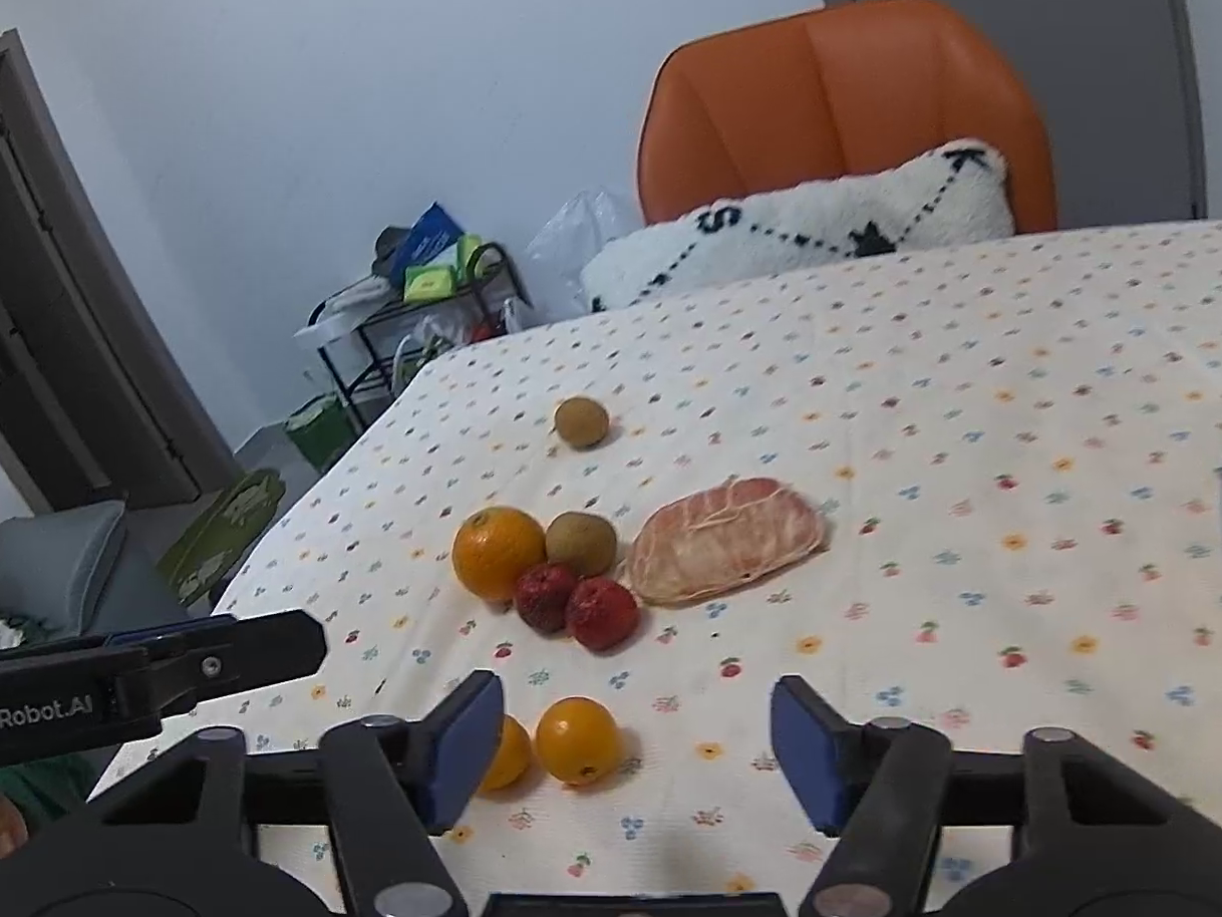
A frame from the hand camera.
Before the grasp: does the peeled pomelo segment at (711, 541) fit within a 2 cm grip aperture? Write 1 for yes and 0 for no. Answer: 0
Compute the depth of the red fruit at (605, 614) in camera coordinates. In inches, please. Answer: 9.9
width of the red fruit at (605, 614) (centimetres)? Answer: 2.5
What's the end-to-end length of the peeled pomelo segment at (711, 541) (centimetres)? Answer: 6.9
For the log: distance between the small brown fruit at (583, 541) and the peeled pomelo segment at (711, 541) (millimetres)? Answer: 51
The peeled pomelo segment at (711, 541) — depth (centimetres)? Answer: 26.3
